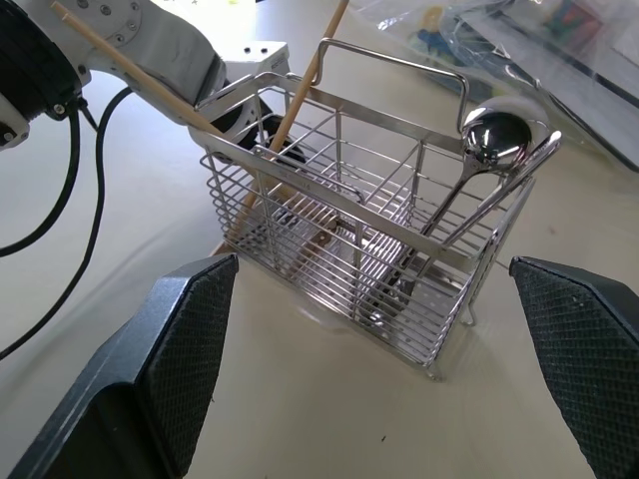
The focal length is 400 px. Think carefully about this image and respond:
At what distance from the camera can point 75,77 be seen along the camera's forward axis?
0.222 meters

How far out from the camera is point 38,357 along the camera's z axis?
289 mm

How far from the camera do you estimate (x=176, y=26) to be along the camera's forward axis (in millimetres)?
249

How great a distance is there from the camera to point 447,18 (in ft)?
1.728

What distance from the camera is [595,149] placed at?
1.433 feet

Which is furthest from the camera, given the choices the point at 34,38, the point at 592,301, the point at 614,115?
the point at 614,115

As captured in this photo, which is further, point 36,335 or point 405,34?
point 405,34

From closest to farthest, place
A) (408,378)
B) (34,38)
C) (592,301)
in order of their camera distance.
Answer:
(592,301) < (34,38) < (408,378)

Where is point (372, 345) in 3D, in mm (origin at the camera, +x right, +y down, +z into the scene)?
(44, 80, 295)

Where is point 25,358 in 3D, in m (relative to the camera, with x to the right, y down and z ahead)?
(-0.214, 0.089, 0.288)

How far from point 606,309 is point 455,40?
0.527m

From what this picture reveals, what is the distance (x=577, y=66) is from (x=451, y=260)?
44.8 cm

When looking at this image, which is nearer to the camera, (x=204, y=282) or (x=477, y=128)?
(x=204, y=282)

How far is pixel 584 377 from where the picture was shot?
0.072 meters

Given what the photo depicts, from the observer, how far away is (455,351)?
289 mm

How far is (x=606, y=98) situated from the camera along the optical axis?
463 mm

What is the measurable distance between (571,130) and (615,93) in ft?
0.288

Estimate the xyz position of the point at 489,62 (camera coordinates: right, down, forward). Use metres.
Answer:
(0.214, -0.216, 0.478)

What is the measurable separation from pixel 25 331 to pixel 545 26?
2.111 ft

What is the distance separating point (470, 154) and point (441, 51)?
0.347 meters

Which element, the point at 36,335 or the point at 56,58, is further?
the point at 36,335

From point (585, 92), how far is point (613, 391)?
52.0 centimetres

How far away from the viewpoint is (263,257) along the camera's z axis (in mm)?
346
